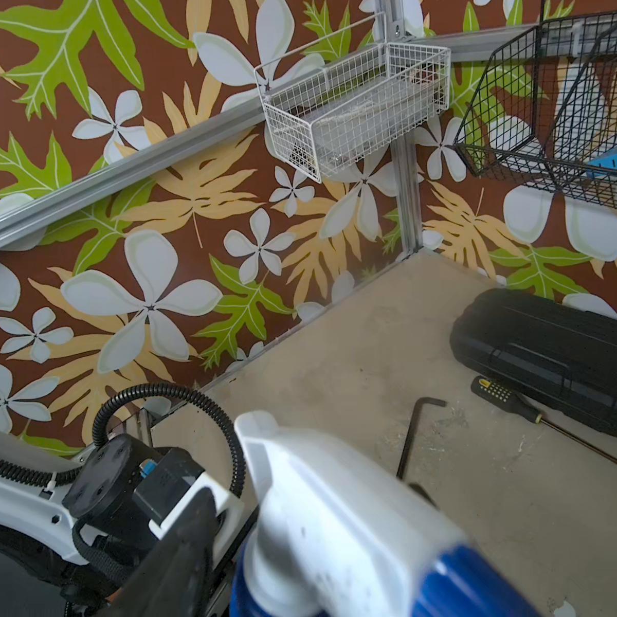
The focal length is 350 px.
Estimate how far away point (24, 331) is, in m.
0.557
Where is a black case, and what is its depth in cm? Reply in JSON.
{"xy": [591, 365], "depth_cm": 44.7}
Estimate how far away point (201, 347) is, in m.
0.736
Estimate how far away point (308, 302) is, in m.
0.824
